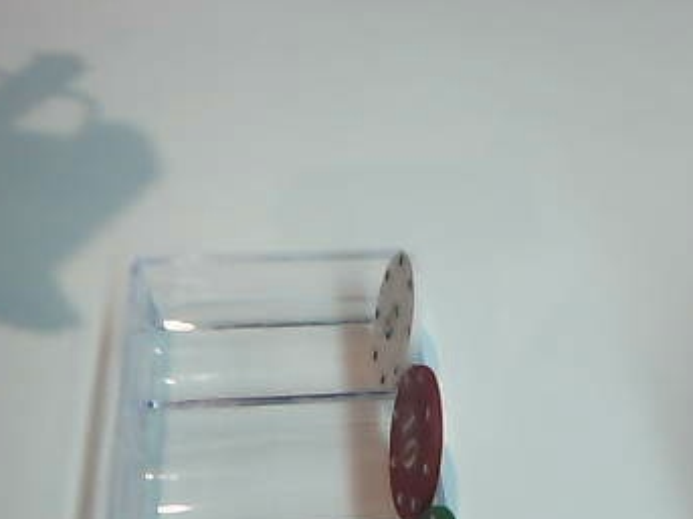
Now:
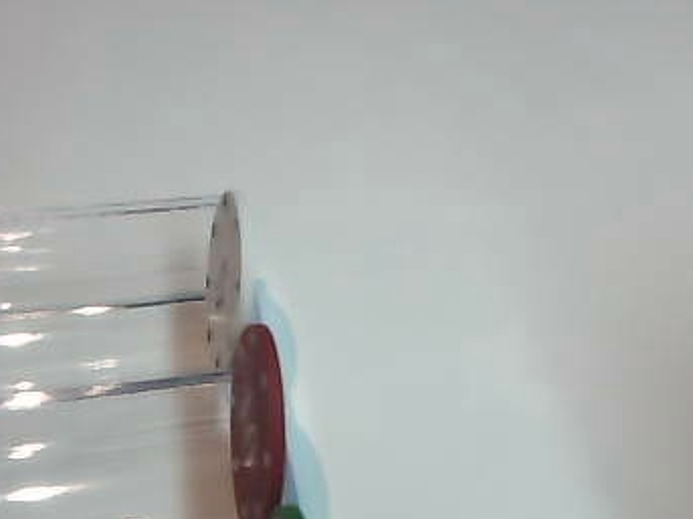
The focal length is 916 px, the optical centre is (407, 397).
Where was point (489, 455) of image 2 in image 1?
[586, 467]
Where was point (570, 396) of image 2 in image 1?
[656, 424]
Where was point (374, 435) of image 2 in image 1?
[496, 444]
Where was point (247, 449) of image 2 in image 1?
[407, 455]
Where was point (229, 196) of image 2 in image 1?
[404, 258]
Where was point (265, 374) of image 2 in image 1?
[429, 406]
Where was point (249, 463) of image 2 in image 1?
[408, 466]
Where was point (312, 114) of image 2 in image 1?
[459, 161]
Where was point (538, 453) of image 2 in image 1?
[625, 468]
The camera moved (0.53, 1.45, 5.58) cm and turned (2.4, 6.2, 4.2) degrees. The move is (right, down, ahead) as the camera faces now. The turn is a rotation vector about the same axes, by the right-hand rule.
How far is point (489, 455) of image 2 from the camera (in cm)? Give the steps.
In image 1: (586, 467)
Lens distortion: small
With the camera's turn undone = (586, 467) rotated by (-2.4, -6.2, -4.2) degrees = (491, 495)
Parallax in y = 495 - 455 = 40 px
Pixels from centre = 495 - 397 = 98 px
Depth = (focal length * move down - pixels from centre * move ahead) / parallax = (916 * 1.45 - 98 * 5.58) / 40 = (1328.2 - 546.84) / 40 = 781.36 / 40 = 19.5 cm
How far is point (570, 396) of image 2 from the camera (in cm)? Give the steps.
In image 1: (656, 424)
Lens distortion: small
With the camera's turn undone = (656, 424) rotated by (-2.4, -6.2, -4.2) degrees = (555, 447)
Parallax in y = 447 - 396 = 51 px
Pixels from centre = 447 - 397 = 50 px
Depth = (focal length * move down - pixels from centre * move ahead) / parallax = (916 * 1.45 - 50 * 5.58) / 51 = (1328.2 - 279) / 51 = 1049.2 / 51 = 20.6 cm
